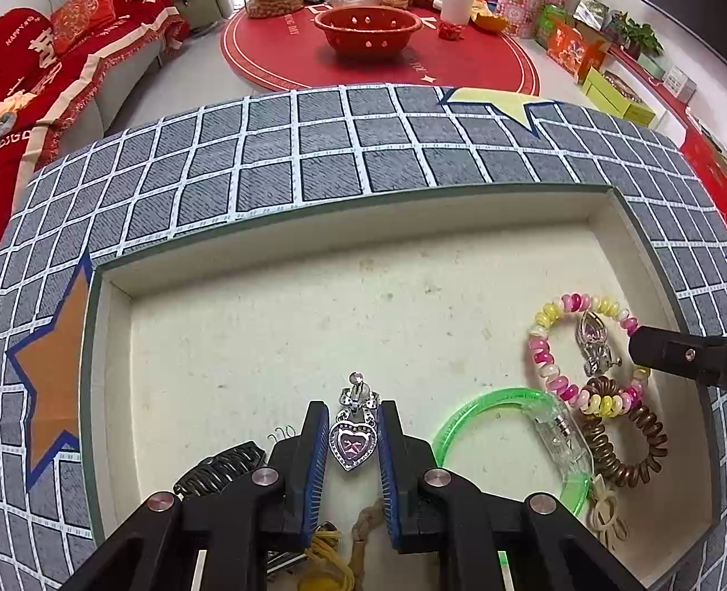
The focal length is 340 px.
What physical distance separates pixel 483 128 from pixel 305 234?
0.168 metres

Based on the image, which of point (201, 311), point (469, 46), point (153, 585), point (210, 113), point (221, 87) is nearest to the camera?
point (153, 585)

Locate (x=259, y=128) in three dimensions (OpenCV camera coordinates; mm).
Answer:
(-76, -125, 224)

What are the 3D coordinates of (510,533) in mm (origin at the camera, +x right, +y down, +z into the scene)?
(33, 52, 57)

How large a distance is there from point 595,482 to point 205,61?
205.2 cm

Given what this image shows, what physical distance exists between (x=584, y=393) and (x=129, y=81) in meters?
1.714

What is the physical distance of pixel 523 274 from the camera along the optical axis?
165 mm

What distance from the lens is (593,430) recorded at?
11.8cm

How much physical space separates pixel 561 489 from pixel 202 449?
161mm

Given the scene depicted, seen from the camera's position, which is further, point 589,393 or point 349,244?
point 349,244

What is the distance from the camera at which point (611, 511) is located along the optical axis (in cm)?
10.7

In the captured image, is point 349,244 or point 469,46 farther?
point 469,46

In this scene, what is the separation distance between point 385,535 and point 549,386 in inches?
3.56

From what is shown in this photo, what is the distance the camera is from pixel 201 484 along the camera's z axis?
3.95 inches

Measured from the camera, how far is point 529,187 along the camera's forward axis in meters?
0.154

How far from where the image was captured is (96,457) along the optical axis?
0.318 ft

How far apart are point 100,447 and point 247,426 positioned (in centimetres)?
6.9

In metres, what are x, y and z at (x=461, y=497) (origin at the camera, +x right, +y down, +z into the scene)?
(0.023, 0.045, 0.066)

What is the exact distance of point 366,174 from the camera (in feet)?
0.644

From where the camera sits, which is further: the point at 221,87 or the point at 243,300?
the point at 221,87

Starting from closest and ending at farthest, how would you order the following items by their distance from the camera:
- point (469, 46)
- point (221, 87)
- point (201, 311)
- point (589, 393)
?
point (589, 393), point (201, 311), point (469, 46), point (221, 87)

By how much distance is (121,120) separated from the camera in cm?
115.2

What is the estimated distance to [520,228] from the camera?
0.177m
